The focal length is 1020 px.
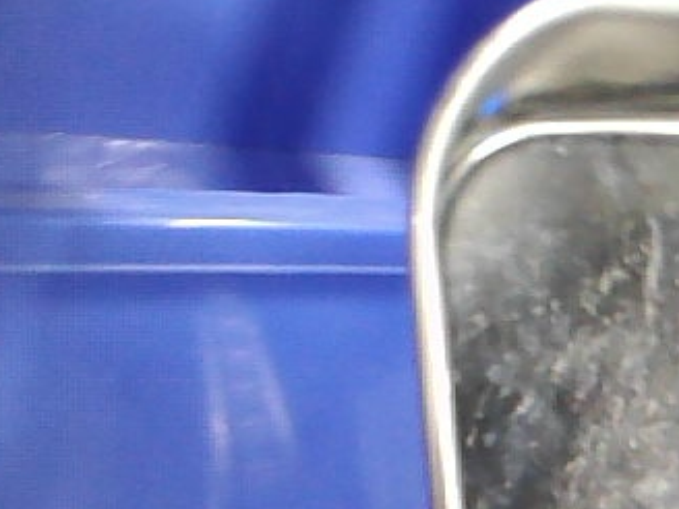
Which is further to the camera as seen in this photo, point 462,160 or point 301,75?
point 301,75

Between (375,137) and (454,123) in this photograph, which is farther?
(375,137)

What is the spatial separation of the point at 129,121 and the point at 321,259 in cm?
32.2

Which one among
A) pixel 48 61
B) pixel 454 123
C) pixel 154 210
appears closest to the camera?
pixel 454 123

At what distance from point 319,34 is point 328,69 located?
0.02m

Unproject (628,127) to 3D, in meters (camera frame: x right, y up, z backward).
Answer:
(0.047, 0.021, -0.163)

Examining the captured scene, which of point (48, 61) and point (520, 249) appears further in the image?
point (48, 61)

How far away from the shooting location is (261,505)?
1.152 ft

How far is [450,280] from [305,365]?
0.564ft

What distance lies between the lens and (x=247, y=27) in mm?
578

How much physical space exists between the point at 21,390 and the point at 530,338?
0.19 m

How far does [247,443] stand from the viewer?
1.089 ft

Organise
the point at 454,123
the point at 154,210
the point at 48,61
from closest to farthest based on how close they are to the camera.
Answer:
the point at 454,123, the point at 154,210, the point at 48,61

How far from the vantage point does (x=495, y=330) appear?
0.14 meters

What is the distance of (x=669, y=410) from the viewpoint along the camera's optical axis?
0.15 meters

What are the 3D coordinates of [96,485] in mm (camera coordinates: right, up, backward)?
(-75, -72, -324)

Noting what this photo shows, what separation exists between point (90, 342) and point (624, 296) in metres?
0.18

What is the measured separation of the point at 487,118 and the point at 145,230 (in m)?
0.14

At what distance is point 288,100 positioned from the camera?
0.61m

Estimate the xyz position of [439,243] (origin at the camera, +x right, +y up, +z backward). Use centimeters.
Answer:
(1.5, 0.2, -15.1)

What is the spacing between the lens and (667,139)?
16.5cm

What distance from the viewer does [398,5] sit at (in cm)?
60.2

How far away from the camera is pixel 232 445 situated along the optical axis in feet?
1.09
